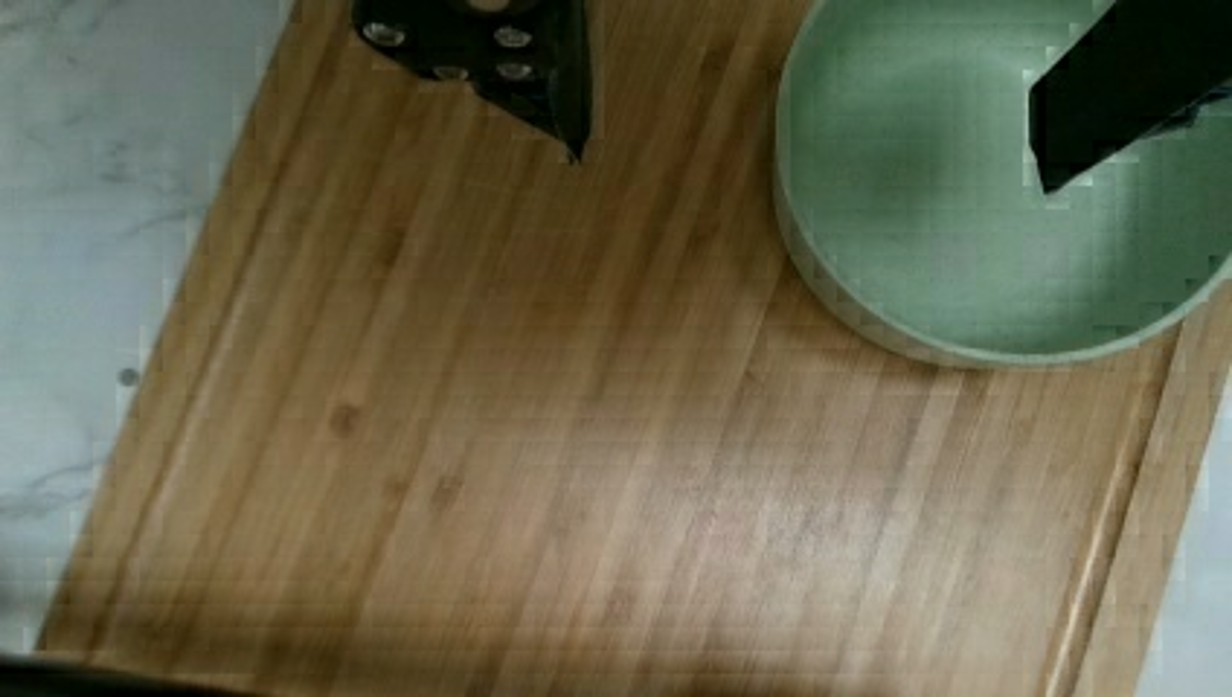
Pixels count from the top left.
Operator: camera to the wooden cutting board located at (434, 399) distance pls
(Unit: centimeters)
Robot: 26.7 cm
